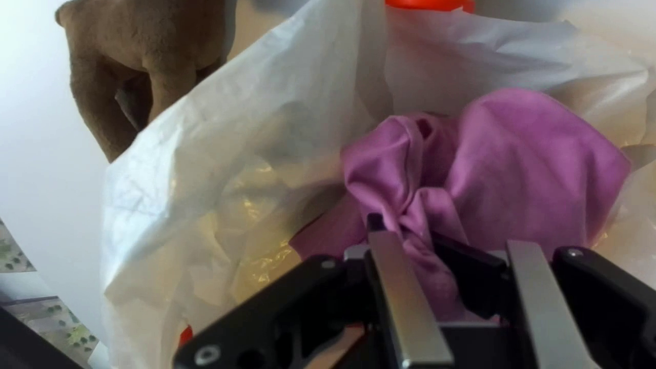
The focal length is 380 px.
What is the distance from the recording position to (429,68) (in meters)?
0.227

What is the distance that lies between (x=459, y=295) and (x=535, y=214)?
0.073 meters

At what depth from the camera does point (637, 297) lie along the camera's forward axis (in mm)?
98

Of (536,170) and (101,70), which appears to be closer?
(536,170)

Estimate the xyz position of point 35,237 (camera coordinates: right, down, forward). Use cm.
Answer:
(-31.8, 5.5, 40.7)

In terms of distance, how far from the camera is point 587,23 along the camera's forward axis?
22.2 centimetres

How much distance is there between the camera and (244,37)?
10.33 inches

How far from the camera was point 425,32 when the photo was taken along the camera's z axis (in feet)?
0.689

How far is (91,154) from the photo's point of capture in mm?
338

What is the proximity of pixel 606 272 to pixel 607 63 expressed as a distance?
13.9 centimetres

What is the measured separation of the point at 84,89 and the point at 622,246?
0.371 m

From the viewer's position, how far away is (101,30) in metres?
0.226

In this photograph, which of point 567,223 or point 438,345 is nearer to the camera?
point 438,345

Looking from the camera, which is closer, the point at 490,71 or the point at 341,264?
the point at 341,264

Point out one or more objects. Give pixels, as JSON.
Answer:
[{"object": "translucent white plastic bag", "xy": [241, 190]}]

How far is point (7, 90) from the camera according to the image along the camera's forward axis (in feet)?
1.042

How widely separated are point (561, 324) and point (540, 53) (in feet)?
0.541

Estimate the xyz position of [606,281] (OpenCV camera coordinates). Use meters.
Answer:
(0.077, 0.026, 0.105)
